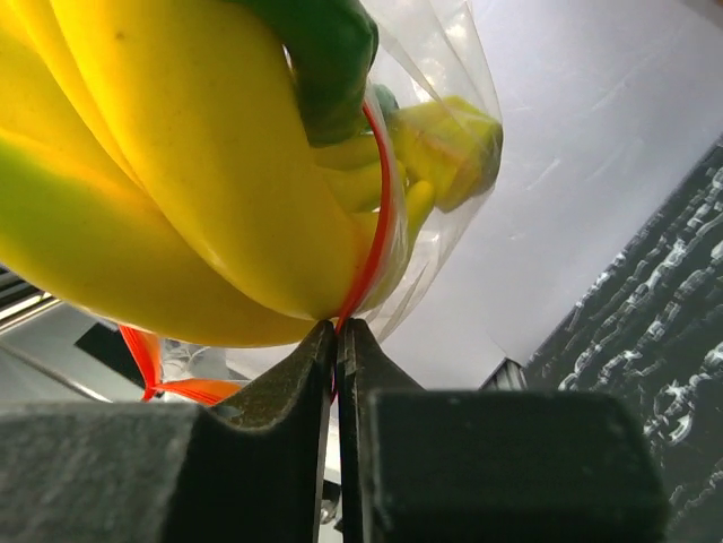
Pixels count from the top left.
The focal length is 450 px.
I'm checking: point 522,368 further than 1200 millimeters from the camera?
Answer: No
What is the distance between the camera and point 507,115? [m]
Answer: Around 0.596 meters
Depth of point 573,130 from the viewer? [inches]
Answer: Around 23.2 inches
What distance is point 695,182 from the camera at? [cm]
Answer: Around 53.5 centimeters
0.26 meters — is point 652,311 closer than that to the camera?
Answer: No
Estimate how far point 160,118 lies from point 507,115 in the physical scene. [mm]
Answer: Around 576 millimeters
